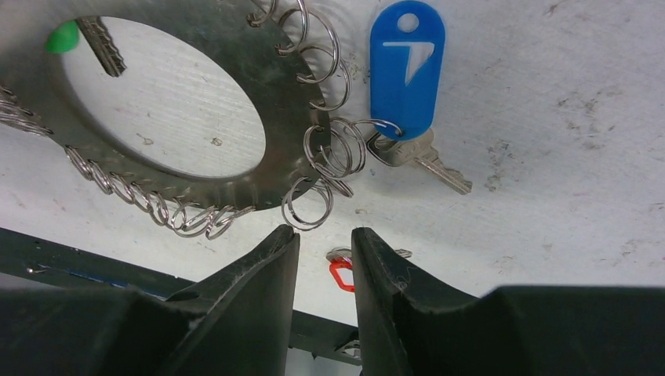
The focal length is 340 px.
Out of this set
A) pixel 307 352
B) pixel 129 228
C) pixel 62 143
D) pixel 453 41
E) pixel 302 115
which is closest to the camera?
pixel 453 41

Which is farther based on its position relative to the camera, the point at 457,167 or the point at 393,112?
the point at 457,167

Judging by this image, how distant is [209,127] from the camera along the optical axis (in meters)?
0.147

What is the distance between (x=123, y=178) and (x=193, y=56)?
0.322 ft

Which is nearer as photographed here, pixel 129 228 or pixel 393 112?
pixel 393 112

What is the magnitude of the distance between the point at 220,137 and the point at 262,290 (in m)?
0.090

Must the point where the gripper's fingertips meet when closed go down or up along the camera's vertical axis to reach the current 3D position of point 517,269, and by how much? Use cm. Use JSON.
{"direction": "down", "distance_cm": 2.8}

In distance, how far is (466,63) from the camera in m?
0.105

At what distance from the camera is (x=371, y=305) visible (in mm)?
88

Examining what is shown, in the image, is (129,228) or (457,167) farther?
(129,228)

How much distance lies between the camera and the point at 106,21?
116 millimetres

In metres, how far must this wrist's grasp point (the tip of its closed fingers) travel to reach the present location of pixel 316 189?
0.025

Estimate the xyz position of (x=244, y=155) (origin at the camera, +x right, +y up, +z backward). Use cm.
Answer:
(-4.0, 1.5, -15.8)

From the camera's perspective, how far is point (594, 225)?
153mm

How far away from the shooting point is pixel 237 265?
0.310 feet

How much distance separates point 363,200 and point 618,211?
11.0cm

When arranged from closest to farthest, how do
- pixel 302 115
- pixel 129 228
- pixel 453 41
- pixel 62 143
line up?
pixel 453 41 → pixel 302 115 → pixel 62 143 → pixel 129 228

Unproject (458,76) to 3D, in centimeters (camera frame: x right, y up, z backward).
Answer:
(4.1, 3.6, -10.9)

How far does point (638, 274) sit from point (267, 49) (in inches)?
8.39

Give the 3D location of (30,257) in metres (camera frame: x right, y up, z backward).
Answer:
(-0.289, -0.068, -0.325)

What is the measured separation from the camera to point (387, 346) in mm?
66

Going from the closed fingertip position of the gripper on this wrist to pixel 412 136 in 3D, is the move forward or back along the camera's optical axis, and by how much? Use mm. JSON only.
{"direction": "back", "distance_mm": 23}

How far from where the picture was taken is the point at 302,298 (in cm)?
28.9

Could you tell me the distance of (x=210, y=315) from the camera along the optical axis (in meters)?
0.046

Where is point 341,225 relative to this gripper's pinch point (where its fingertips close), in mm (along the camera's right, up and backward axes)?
(9, -3, -40)

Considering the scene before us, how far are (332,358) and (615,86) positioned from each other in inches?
16.16
